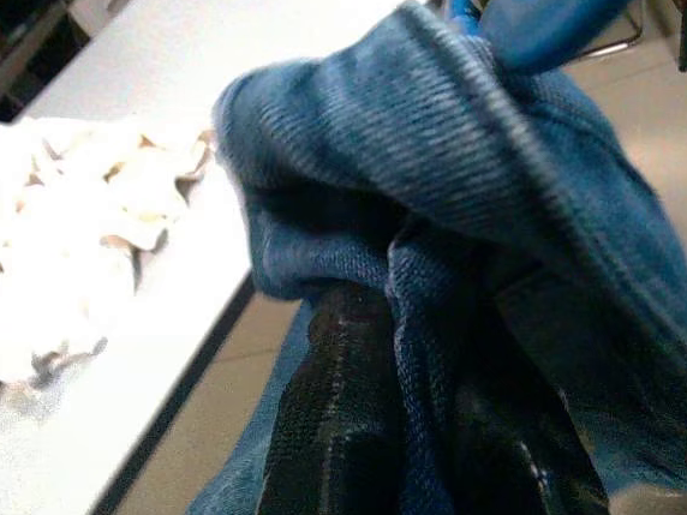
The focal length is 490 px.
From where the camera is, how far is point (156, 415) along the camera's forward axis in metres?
0.293

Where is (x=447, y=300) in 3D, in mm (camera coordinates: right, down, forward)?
(15, 6, 68)

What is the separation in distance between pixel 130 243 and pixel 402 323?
0.354 m

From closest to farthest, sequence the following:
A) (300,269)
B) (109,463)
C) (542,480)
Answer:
1. (542,480)
2. (300,269)
3. (109,463)

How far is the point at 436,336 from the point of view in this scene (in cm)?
6.6

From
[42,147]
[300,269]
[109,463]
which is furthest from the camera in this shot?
[42,147]

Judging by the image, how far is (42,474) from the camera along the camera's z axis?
0.307 meters

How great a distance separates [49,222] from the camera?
41.0 cm

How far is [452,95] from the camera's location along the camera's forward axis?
0.053 meters

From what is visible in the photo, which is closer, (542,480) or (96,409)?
(542,480)

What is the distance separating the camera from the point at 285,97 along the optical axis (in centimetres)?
6.5

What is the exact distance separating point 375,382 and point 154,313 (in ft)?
1.036

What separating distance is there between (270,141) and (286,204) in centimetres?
2.1

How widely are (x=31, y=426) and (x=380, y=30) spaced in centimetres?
38.0

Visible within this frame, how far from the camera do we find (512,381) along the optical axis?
61mm

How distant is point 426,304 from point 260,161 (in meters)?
0.033

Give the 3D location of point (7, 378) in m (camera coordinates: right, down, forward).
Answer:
(-0.224, 0.081, 0.330)

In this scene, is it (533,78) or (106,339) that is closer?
(533,78)

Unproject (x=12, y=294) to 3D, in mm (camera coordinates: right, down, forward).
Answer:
(-254, 29, 380)

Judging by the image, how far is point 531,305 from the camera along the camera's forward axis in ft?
0.234

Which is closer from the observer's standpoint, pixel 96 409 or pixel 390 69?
pixel 390 69

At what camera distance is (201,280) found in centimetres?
34.1

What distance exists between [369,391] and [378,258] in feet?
0.081
